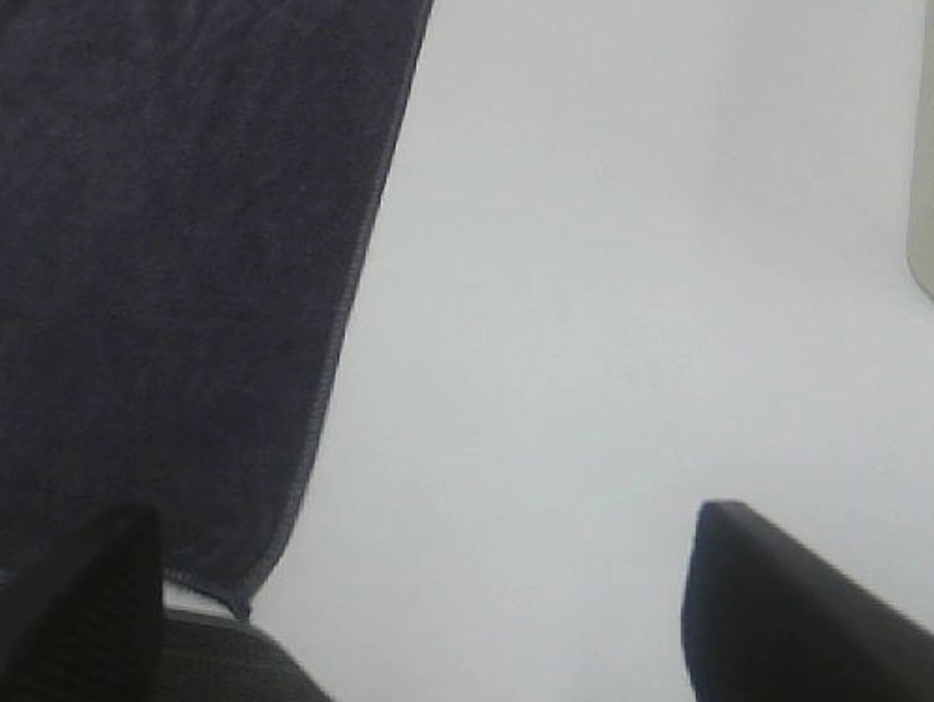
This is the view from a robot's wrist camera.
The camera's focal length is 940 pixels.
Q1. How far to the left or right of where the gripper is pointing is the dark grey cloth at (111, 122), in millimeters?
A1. left 153 millimeters

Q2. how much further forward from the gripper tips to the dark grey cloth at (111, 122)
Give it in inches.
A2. roughly 15.7 inches

